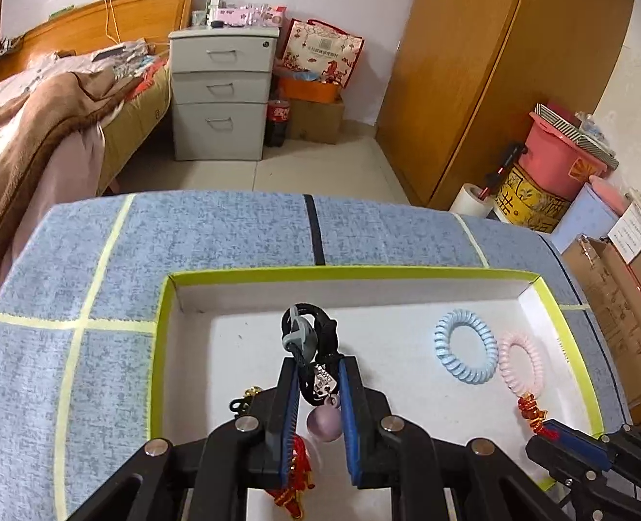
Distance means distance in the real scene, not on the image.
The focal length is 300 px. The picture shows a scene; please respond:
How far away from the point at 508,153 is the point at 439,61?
0.434 metres

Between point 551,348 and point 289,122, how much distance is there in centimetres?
139.3

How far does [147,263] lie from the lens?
17.5cm

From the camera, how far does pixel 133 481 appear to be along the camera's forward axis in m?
0.046

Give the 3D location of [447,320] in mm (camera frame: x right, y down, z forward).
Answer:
(85, 38, 183)

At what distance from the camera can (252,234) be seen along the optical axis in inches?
8.20

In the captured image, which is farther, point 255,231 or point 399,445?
point 255,231

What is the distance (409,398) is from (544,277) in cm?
23.1

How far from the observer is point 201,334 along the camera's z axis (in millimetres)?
151

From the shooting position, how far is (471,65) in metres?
0.711

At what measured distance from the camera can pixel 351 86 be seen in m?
1.408

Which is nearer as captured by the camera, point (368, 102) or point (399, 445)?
point (399, 445)

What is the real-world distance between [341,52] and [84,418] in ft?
4.867

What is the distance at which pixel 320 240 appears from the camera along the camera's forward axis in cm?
21.6

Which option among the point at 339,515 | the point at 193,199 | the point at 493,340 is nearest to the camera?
the point at 339,515

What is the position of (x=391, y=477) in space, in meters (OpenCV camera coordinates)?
(0.018, 0.054, 0.059)

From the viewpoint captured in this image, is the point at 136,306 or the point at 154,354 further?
the point at 136,306

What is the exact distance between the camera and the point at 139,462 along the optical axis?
2.02 inches

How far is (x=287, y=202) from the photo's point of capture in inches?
9.45

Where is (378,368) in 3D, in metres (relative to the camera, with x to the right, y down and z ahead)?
(0.033, 0.060, 0.158)

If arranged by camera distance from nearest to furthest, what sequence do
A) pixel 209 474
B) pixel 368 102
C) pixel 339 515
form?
pixel 209 474 < pixel 339 515 < pixel 368 102

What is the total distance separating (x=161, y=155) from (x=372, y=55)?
45.16 inches

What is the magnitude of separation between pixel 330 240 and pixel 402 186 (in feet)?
3.829
